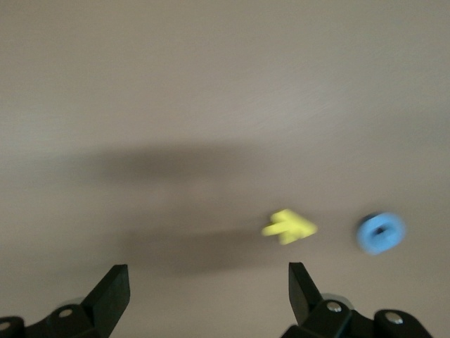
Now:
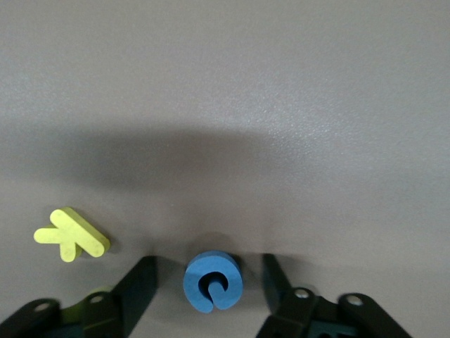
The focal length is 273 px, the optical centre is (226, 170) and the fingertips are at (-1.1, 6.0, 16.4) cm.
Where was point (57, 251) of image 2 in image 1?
[275, 239]
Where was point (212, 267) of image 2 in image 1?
[380, 222]
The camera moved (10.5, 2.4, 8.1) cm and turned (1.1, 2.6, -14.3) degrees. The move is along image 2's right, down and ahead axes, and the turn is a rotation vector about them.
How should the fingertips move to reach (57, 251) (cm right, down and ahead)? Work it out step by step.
Same point in image 1: (275, 239)
Lens distortion: small
Corrected for the turn = (275, 239) rotated by (-1.1, -2.6, 14.3) degrees = (244, 253)
Shift in x = 244 - 57 = 187 px
Pixels from centre = 244 - 226 = 18 px
Depth = (focal length × move right - pixels from centre × move ahead) / shift = (273 × 10.5 - 18 × 8.1) / 187 = (2866.5 - 145.8) / 187 = 2720.7 / 187 = 14.5 cm
Right of the camera ≈ -9.1 cm
Down from the camera ≈ 4.4 cm
Offset = (right, down, depth) - fingertips = (-9.1, 4.4, 14.5) - (-1.1, 6.0, 16.4) = (-8.0, -1.6, -1.9) cm
Is that point where the fingertips would close? no
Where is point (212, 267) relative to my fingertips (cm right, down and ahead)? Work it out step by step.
Same point in image 1: (380, 222)
Lens distortion: small
Corrected for the turn = (380, 222) rotated by (-1.1, -2.6, 14.3) degrees = (347, 260)
Shift in x = 347 - 212 = 135 px
Pixels from centre = 347 - 226 = 121 px
Depth = (focal length × move right - pixels from centre × move ahead) / shift = (273 × 10.5 - 121 × 8.1) / 135 = (2866.5 - 980.1) / 135 = 1886.4 / 135 = 14.0 cm
Right of the camera = (x - centre x) × depth / focal length = (212 - 226) × 14.0 / 273 = -0.7 cm
Down from the camera = (y - centre y) × depth / focal length = (267 - 170) × 14.0 / 273 = 5.0 cm
Offset = (right, down, depth) - fingertips = (-0.7, 5.0, 14.0) - (-1.1, 6.0, 16.4) = (0.4, -1.0, -2.4) cm
Is that point where the fingertips would close? maybe
